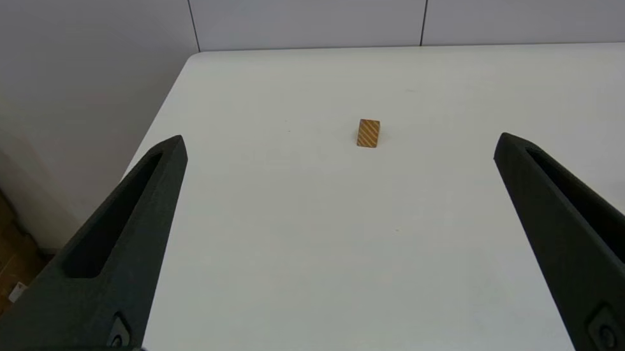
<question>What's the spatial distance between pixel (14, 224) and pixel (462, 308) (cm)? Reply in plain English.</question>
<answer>Measured in 3D, the distance from pixel (14, 224) to pixel (462, 308) is 122.8 cm.</answer>
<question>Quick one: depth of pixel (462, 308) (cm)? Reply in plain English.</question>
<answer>Looking through the camera, pixel (462, 308) is about 35.1 cm away.</answer>
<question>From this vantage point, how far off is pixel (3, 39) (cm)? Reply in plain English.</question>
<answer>Measured from the camera, pixel (3, 39) is 74.5 cm away.</answer>
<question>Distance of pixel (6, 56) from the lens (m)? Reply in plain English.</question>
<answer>Pixel (6, 56) has a depth from the camera of 0.770 m.</answer>
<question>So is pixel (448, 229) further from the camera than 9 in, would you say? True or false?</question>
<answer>True.</answer>
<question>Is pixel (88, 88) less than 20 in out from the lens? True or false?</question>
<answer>False.</answer>
